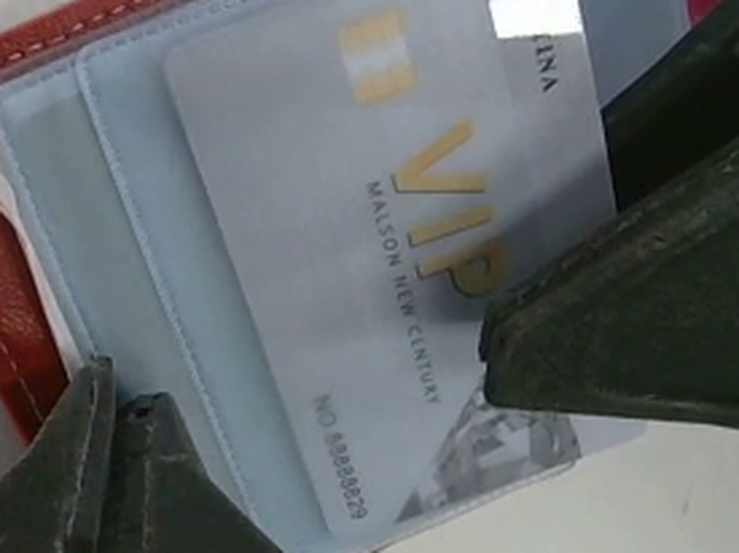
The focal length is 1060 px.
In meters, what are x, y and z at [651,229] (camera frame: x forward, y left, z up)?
(0.132, -0.033, 0.006)

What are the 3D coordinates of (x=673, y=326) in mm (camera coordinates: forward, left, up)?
(135, -36, -6)

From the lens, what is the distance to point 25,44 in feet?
0.442

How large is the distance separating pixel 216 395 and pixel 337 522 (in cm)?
3.2

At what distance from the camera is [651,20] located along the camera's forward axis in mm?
201

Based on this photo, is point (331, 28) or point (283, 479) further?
point (283, 479)

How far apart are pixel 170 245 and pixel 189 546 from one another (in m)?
0.063

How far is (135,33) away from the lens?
137mm

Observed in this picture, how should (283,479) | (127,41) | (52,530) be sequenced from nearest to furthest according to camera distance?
1. (52,530)
2. (127,41)
3. (283,479)

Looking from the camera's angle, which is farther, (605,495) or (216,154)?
(605,495)

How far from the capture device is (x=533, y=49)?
0.147 meters

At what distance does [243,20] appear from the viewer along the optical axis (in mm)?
138

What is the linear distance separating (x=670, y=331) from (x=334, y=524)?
6.2 cm

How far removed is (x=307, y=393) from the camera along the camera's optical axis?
158mm

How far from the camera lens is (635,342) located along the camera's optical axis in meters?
0.136

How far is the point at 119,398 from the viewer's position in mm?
146

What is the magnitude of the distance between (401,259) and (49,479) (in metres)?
0.067

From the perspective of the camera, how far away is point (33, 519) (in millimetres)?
91

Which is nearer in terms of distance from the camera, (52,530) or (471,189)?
(52,530)

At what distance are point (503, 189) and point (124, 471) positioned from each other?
71 millimetres

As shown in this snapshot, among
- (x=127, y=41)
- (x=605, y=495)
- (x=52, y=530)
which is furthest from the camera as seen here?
(x=605, y=495)

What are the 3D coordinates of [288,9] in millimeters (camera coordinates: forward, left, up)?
(139, 11, 35)

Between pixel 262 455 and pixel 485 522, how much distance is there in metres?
0.072
